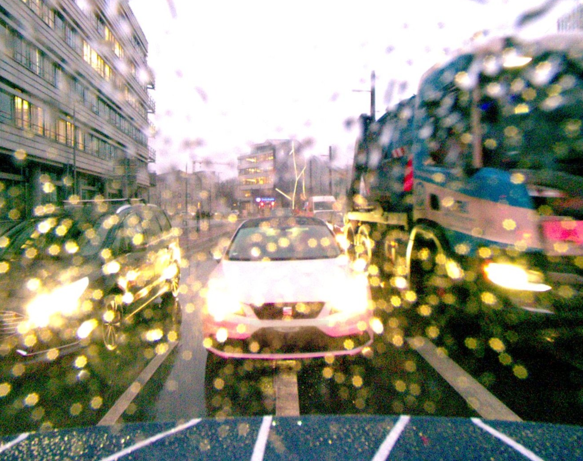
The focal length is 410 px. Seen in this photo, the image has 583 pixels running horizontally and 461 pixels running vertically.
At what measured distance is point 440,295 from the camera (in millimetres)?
4743

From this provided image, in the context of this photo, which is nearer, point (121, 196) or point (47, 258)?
point (47, 258)

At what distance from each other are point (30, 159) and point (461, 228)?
22506 millimetres

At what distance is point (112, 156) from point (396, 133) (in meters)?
32.1

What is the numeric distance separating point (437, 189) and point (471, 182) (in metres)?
0.61

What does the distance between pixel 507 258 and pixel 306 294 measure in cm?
181

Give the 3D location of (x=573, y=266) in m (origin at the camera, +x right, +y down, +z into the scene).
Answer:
(2.40, 0.30, 3.65)

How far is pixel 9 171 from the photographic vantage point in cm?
2037

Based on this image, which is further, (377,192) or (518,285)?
(377,192)

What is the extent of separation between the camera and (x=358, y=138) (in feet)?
27.5

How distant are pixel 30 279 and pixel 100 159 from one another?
2950cm

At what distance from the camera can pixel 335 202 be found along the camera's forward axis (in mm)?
31798

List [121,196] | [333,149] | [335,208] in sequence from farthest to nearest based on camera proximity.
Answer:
[333,149] > [121,196] > [335,208]

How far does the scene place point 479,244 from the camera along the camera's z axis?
380cm

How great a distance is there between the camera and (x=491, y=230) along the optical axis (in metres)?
3.71

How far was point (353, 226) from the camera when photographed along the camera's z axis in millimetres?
9721

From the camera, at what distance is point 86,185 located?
30.8 meters

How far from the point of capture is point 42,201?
22.3 meters

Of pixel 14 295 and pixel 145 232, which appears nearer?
pixel 14 295

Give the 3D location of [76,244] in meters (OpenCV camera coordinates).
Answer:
(-3.70, 0.23, 6.77)

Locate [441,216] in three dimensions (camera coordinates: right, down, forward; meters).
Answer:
(1.60, -0.15, 4.45)

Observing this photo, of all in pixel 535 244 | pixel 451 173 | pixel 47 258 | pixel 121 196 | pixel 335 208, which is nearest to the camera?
pixel 535 244

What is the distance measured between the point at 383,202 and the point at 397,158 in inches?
30.8
